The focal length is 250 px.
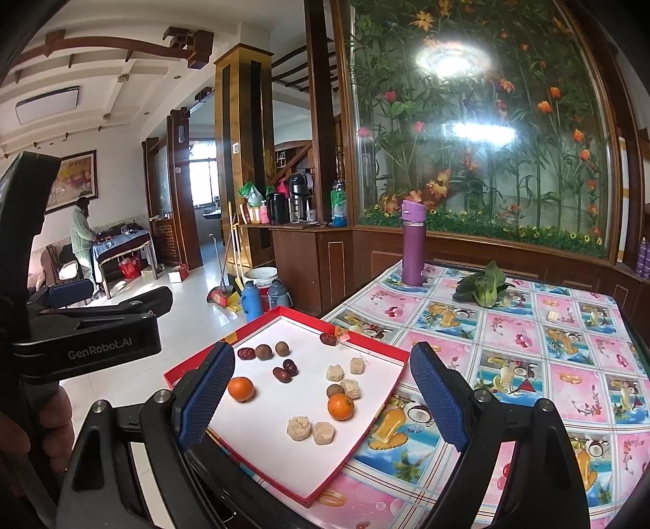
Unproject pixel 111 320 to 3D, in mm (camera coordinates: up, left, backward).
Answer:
(-21, 96, -83)

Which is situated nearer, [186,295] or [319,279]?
[319,279]

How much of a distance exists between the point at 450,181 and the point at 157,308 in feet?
4.929

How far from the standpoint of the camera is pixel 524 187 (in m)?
1.001

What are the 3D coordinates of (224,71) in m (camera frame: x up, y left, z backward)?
(2.011, 0.961, -1.722)

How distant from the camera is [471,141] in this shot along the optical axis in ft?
3.550

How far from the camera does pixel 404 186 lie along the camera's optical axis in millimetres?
1415

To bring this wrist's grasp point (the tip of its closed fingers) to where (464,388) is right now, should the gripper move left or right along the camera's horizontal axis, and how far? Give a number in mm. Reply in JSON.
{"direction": "right", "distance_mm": 54}

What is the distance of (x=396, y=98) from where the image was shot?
1217 mm

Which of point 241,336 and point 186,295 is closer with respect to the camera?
point 241,336

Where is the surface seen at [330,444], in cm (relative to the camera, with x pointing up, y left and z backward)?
(-18.8, -0.9, -23.2)

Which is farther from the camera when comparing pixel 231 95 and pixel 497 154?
pixel 231 95

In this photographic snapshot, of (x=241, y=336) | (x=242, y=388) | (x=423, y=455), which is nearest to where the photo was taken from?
(x=423, y=455)

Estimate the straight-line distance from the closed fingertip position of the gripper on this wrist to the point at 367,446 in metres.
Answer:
0.192

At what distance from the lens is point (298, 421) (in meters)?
0.247

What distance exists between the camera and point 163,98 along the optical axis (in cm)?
251.5

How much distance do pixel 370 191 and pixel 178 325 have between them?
1887 millimetres

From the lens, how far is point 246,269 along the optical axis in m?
2.239

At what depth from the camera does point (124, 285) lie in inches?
114.74

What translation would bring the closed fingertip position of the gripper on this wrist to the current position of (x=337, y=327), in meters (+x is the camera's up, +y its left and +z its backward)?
(-0.051, -0.024, -0.280)

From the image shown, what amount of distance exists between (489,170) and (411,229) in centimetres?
99.2

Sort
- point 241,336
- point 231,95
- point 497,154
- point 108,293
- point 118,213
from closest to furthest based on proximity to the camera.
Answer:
point 241,336 < point 497,154 < point 231,95 < point 108,293 < point 118,213

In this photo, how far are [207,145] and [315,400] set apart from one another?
5.977 metres

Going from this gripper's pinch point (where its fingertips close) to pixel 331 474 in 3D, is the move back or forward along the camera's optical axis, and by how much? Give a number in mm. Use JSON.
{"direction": "forward", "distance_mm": 50}

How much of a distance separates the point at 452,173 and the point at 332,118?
97.1cm

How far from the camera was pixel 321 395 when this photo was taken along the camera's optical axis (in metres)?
0.305

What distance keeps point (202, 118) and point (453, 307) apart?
5.115 metres
